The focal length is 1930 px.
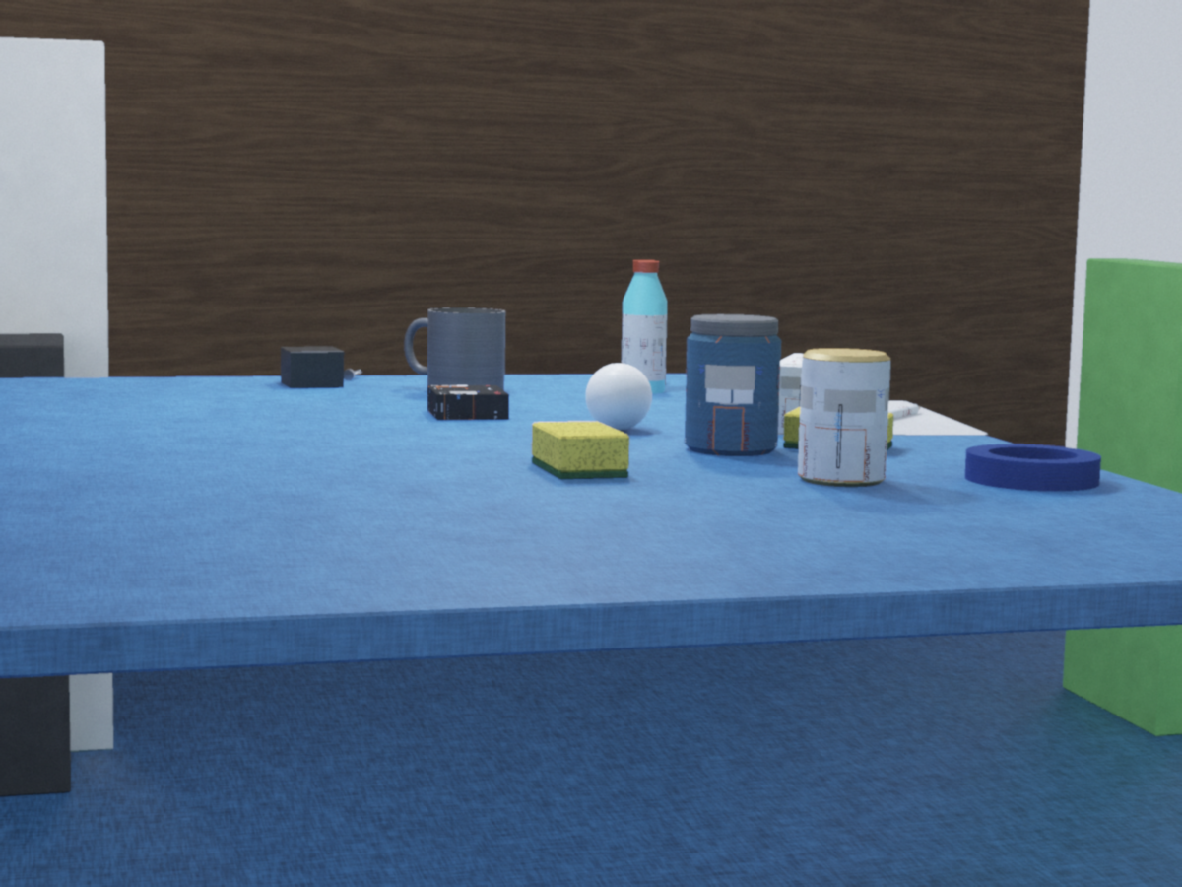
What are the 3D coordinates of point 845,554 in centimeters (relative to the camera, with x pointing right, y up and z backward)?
(17.5, -7.6, -132.8)

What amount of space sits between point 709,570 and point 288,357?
1095 mm

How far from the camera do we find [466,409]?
6.550ft

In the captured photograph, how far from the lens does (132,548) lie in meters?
1.295

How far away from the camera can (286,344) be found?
519.2 cm

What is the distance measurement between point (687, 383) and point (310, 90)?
3.557 meters

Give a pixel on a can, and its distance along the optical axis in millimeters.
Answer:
(843, 417), 1605 millimeters

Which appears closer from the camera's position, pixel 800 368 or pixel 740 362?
pixel 740 362

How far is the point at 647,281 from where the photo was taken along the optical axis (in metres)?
2.267

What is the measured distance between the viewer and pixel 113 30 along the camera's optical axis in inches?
188.28

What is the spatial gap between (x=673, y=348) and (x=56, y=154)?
2832mm

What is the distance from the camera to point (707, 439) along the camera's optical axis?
1780mm

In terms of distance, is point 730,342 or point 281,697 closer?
point 730,342

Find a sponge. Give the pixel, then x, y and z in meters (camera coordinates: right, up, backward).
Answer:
[580,449], at (-0.009, -0.005, -1.625)

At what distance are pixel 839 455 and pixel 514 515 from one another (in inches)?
12.32

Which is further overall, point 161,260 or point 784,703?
point 161,260

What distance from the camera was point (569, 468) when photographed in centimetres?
162.5

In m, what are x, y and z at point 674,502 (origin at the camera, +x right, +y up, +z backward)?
(0.066, -0.046, -1.525)

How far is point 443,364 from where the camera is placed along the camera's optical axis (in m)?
2.196
